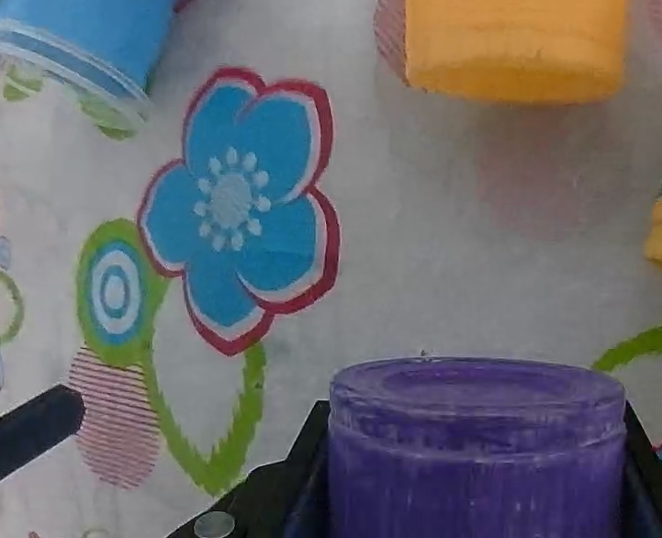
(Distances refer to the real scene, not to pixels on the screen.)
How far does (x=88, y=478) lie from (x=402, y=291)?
0.567ft

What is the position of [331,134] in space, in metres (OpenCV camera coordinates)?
(-0.001, -0.043, 0.177)

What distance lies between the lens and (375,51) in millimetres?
172

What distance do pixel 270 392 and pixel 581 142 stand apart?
125 millimetres

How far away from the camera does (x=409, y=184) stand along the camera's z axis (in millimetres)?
165

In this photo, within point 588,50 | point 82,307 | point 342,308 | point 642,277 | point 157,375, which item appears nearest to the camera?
point 588,50

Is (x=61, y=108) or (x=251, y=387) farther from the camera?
(x=61, y=108)

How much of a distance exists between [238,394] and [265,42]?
0.402 feet

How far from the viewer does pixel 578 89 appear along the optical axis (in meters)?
0.123

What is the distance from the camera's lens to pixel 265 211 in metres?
0.188

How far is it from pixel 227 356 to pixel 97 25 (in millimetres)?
119

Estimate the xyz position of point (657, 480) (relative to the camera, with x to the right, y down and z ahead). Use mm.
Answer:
(52, 36, 77)

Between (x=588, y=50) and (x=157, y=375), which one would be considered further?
(x=157, y=375)

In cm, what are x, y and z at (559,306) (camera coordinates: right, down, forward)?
(6.2, 1.0, 14.5)

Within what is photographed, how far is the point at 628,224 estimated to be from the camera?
13.7 cm

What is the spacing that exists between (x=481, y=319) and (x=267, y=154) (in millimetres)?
89

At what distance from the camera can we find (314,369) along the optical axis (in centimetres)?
17.8

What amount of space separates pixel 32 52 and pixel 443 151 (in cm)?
13.4

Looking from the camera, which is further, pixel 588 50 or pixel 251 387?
pixel 251 387

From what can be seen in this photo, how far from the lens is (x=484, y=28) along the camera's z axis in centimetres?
10.7

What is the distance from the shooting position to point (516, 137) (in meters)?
0.152

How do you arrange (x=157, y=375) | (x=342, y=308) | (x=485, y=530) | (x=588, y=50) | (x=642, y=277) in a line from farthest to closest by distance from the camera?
(x=157, y=375) → (x=342, y=308) → (x=642, y=277) → (x=588, y=50) → (x=485, y=530)

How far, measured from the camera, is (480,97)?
150 millimetres
